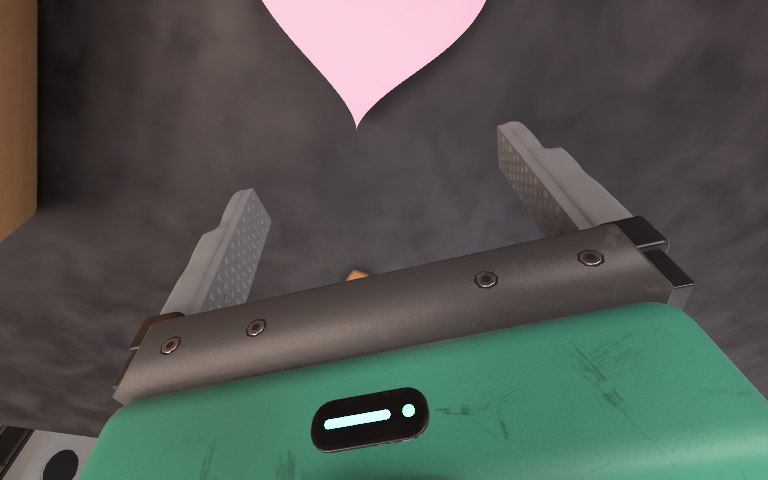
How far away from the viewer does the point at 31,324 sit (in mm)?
296

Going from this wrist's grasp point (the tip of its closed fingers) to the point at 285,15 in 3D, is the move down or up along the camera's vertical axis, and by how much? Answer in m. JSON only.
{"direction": "up", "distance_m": 0.065}

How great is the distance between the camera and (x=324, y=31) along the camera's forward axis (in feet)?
0.502

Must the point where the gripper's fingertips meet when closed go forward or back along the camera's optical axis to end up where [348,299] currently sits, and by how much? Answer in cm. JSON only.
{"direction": "back", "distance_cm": 8.5}

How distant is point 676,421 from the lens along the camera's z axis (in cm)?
4.6

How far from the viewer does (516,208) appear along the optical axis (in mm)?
248

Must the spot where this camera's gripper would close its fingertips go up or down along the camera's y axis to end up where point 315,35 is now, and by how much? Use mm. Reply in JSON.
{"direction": "up", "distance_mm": 60}

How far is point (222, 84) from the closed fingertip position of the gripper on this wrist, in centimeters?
9.9

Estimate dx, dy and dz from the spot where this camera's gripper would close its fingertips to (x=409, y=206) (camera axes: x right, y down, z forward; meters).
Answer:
(0.021, 0.006, 0.079)

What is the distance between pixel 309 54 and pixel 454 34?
0.214 feet

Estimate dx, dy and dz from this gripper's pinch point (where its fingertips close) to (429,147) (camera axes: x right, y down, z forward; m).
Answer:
(0.031, -0.027, 0.052)

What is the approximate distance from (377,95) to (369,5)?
0.037 m

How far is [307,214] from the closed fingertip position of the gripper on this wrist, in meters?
0.093

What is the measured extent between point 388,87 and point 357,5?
0.036m

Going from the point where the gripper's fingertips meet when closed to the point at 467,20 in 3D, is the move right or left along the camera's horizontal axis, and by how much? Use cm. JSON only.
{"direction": "right", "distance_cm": 4.0}

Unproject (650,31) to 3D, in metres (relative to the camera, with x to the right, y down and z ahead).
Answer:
(0.136, -0.107, 0.180)

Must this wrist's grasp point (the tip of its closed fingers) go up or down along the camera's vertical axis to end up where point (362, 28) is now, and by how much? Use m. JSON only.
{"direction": "up", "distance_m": 0.063}

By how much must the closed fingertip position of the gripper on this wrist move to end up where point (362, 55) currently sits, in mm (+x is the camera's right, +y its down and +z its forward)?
(-6, -54, -2)

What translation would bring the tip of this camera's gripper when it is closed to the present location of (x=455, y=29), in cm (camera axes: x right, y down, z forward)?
(3.5, -6.3, -0.7)

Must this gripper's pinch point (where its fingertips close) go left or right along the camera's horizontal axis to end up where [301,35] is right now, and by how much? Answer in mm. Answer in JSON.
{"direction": "left", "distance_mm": 32}
